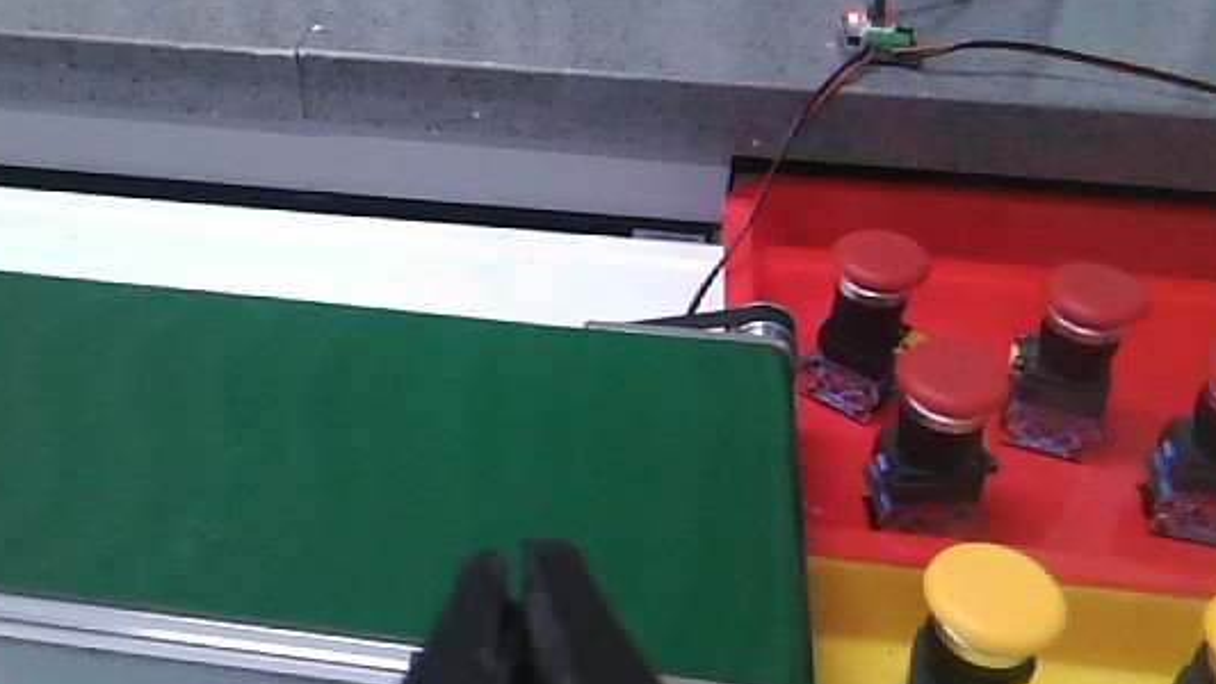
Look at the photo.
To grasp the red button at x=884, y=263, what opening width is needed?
35 millimetres
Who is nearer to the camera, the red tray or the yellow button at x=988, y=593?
The yellow button
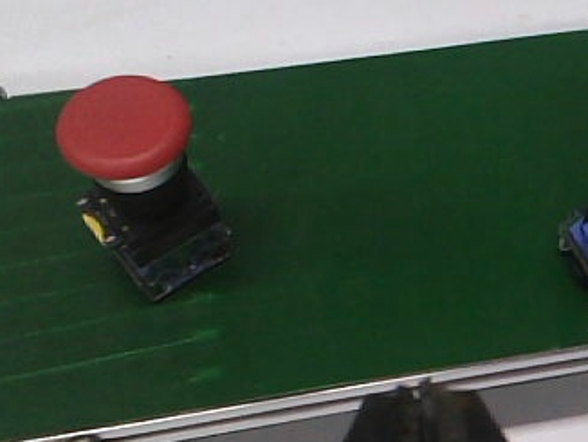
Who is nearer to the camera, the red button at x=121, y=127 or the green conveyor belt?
The red button
